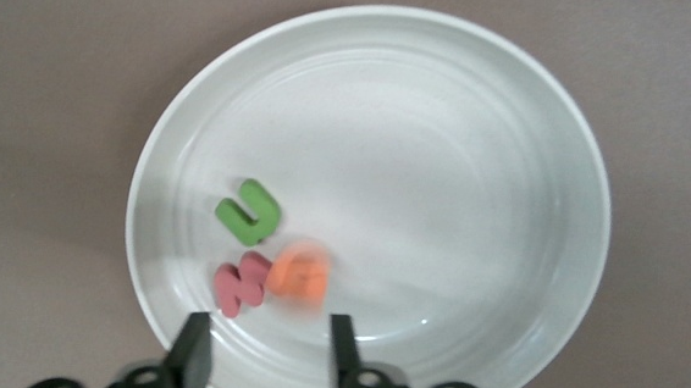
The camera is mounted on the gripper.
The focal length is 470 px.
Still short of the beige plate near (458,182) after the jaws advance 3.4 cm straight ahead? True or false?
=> True
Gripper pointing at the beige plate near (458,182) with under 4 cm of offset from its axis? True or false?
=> False
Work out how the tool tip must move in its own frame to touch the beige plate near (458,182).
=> Right 7.9 cm, then up 4.9 cm, then forward 4.8 cm
